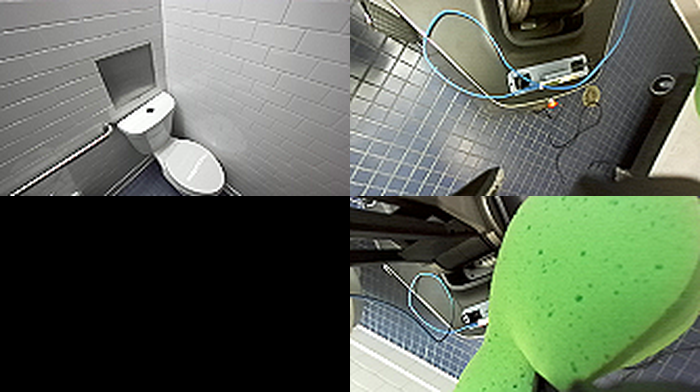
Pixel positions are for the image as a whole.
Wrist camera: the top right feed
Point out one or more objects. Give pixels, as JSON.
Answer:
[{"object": "blue cable", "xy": [436, 65]}]

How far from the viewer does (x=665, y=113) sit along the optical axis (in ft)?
3.316

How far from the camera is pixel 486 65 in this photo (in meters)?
0.382

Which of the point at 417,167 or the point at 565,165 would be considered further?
the point at 565,165

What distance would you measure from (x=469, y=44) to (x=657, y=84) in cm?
123.4

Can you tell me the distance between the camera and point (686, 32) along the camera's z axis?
4.017 feet

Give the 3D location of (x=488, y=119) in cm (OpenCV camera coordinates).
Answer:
(-13.6, 6.7, 74.6)

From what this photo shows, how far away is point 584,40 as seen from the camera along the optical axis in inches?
18.67

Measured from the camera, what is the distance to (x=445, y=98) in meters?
0.665

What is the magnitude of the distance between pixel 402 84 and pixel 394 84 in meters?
0.023

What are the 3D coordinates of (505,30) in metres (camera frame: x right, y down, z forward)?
(-0.034, -0.141, 0.361)

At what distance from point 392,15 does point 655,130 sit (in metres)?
1.211

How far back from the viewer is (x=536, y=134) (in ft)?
2.825

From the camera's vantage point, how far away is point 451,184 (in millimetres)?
733

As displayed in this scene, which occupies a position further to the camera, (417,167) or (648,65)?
(648,65)

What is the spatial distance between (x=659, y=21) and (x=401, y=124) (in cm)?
140.4

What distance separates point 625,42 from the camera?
1001 mm

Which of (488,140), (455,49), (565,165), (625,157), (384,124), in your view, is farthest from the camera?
(625,157)
